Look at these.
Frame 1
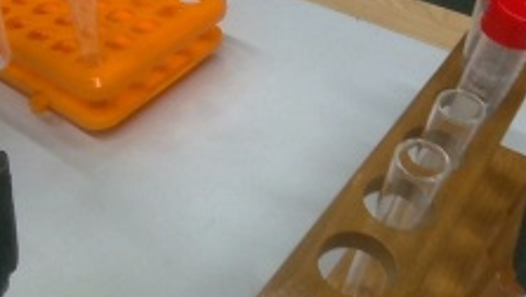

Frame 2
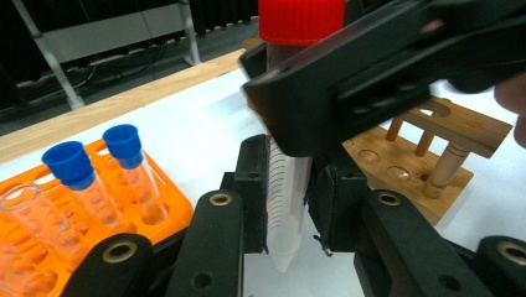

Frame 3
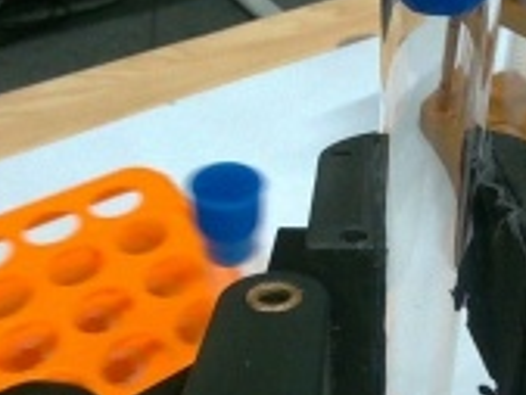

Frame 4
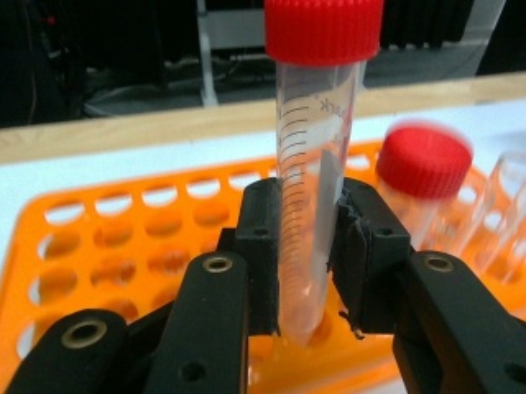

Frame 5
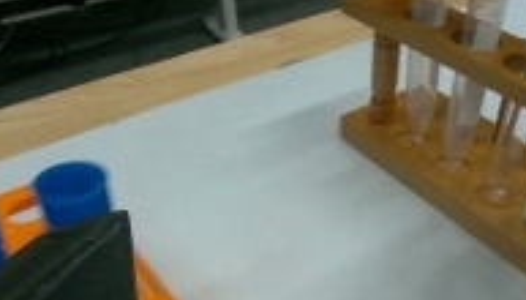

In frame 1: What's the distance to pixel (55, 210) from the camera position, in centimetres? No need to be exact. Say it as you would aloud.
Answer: Twenty-six centimetres
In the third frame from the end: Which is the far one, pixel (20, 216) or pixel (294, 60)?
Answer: Pixel (294, 60)
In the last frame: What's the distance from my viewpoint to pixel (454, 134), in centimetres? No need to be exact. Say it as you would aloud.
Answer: Twenty-nine centimetres
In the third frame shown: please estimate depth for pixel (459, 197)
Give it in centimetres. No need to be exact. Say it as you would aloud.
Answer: Eight centimetres
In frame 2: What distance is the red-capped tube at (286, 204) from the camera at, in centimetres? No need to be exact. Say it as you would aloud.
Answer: Nine centimetres
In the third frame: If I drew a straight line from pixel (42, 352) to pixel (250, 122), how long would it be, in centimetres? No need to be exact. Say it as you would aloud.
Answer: Nineteen centimetres
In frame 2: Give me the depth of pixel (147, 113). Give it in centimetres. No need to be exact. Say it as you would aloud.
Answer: Thirty-five centimetres
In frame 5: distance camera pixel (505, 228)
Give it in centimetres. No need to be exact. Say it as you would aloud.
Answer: Twenty-six centimetres
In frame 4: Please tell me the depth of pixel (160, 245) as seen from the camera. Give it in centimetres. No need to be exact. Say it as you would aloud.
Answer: Sixteen centimetres
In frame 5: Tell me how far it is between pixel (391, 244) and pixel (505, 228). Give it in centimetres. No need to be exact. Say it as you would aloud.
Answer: Five centimetres
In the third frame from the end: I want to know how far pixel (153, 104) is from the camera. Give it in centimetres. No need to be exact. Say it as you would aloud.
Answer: Forty-two centimetres
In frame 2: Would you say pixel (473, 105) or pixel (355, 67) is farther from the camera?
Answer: Pixel (473, 105)
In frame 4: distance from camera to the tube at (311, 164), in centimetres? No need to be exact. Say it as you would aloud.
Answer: Seven centimetres
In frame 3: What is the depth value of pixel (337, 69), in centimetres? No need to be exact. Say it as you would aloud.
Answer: Forty centimetres
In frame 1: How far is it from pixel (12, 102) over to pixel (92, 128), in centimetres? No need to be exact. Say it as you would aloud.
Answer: Eight centimetres
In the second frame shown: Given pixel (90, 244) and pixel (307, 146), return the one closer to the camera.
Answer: Pixel (307, 146)
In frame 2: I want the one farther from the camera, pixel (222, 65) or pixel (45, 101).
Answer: Pixel (45, 101)
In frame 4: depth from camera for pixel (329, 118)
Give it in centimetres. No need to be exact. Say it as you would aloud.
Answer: Six centimetres
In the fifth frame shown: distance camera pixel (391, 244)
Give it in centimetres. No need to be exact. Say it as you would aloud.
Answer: Twenty-eight centimetres
